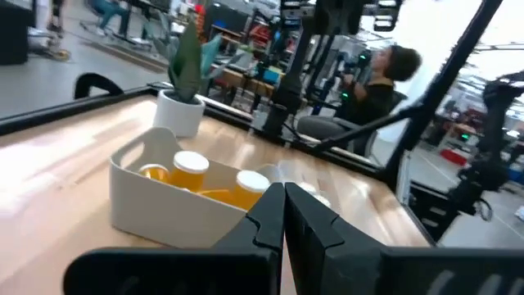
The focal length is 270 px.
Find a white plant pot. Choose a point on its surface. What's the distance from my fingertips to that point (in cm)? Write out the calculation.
Where the fingertips would meet: at (288, 196), depth ≈ 11.0 cm
White plant pot: at (178, 115), depth ≈ 55.6 cm
Ahead = object depth − fingertip depth = 55.6 − 11.0 = 44.6 cm
Right of the fingertips ≈ -18.8 cm
Down from the fingertips ≈ -9.0 cm
Total distance = √(ahead² + right² + down²) = √(44.6² + (-18.8)² + (-9.0)²) = 49.2 cm
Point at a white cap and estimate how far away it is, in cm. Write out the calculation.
Position in the image: (190, 161)
Edges: (173, 157), (208, 166)
Span in pixels = √((208 − 173)² + (166 − 157)²) = 36 px
True span ≈ 4.6 cm
Distance = focal length × true span / span in pixels = 270 × 4.6 / 36 = 34.5 cm
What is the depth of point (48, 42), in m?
3.46
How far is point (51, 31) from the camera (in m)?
3.62
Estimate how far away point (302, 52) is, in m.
0.67
